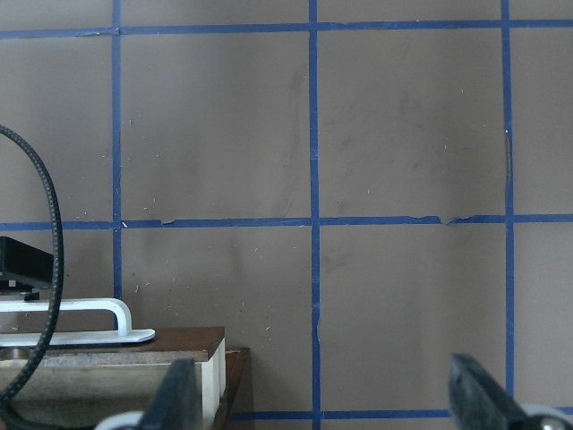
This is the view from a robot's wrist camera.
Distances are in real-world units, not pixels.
distance between point (369, 344) and point (87, 71): 484 mm
lens-to-point (369, 344) distance: 512 mm
distance between point (79, 105) and point (396, 53): 395 mm
